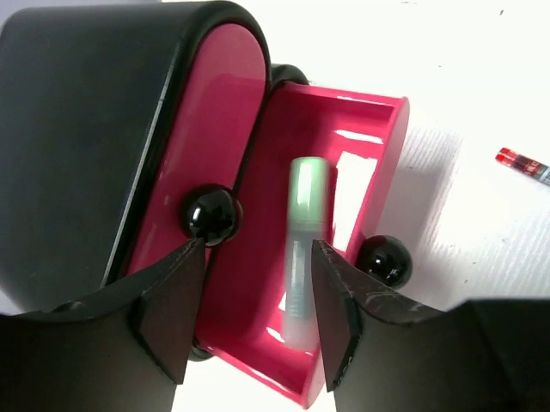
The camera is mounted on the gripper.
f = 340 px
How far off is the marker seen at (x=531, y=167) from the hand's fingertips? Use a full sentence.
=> The distance separating the marker seen at (x=531, y=167) from the fingertips is 19.3cm.
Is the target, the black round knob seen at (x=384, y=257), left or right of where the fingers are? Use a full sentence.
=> To bring the tool in line with the black round knob seen at (x=384, y=257), nudge it right.
